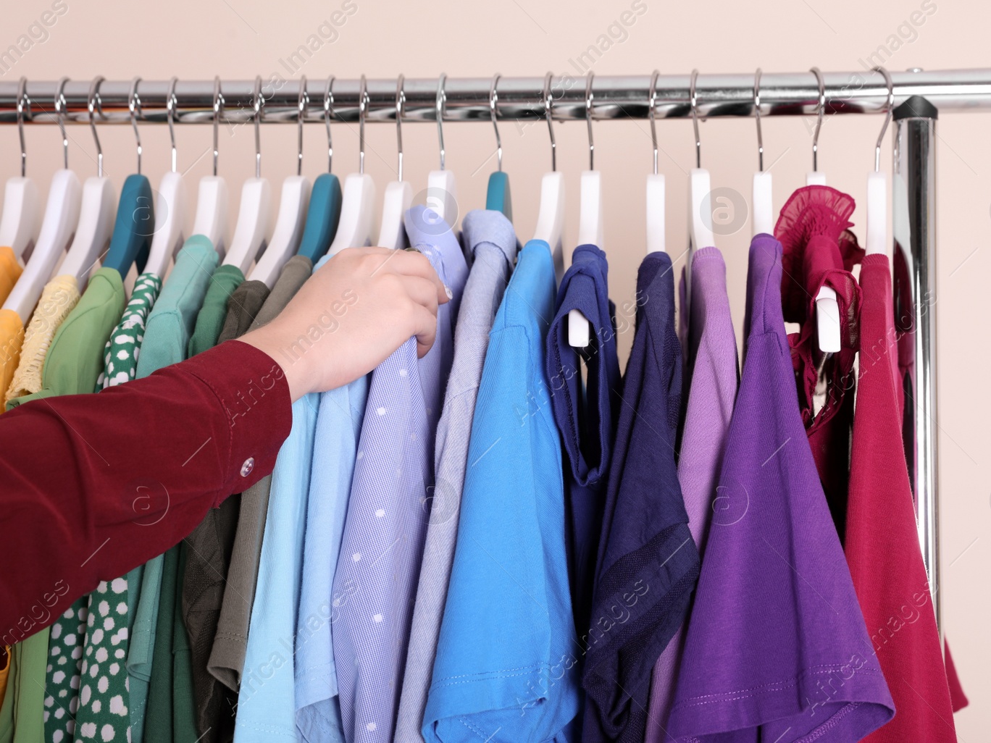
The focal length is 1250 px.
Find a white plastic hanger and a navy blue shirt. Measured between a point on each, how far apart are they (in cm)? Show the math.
White plastic hanger: at (824, 294), depth ≈ 85.2 cm
Navy blue shirt: at (585, 414), depth ≈ 89.0 cm
Difference in the image plane ≈ 18.2 cm
Depth difference = 89.0 - 85.2 = 3.8 cm
Total distance = √(difference in the image plane² + depth difference²) = √(18.2² + 3.8²) = 18.6 cm
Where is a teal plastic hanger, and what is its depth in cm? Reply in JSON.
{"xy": [498, 175], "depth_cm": 98.1}
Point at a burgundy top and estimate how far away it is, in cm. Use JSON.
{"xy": [799, 289], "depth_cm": 94.6}
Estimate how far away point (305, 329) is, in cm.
81.8
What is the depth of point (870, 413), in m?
0.835
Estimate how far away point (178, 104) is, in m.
1.005
